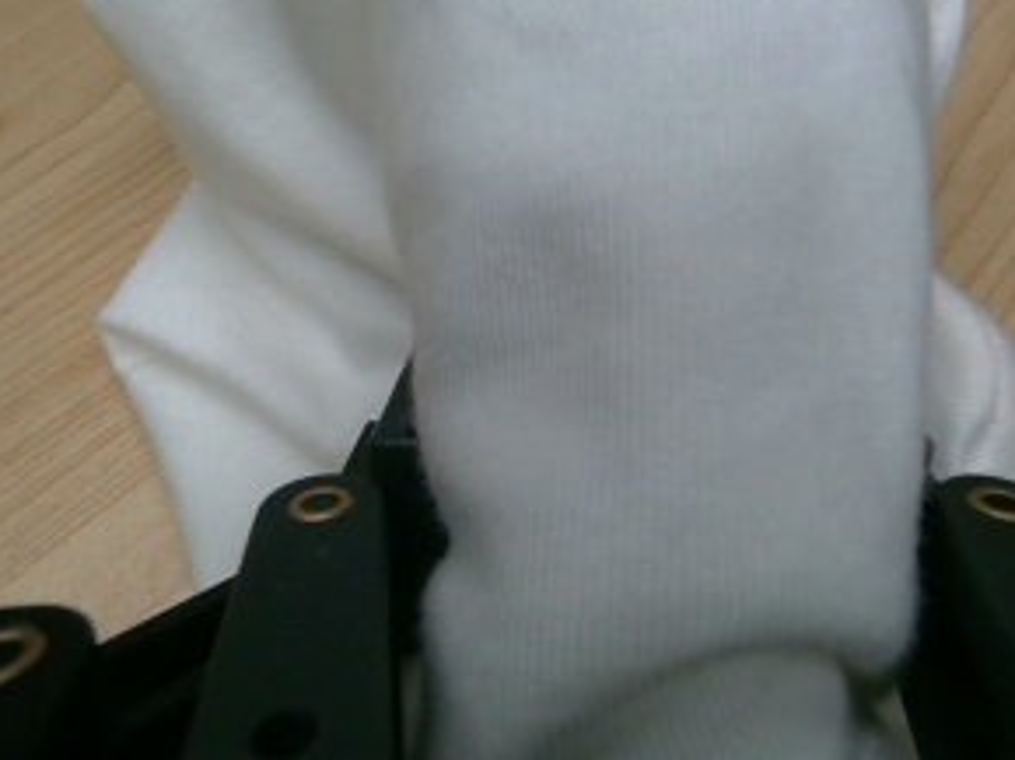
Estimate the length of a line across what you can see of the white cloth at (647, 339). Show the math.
True span ≈ 14.1 cm
Endpoints: (106, 339), (1006, 339)
Span in pixels = 1006 - 106 = 900 px
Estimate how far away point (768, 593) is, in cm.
6.0
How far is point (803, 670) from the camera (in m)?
0.063
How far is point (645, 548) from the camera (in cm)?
6.0
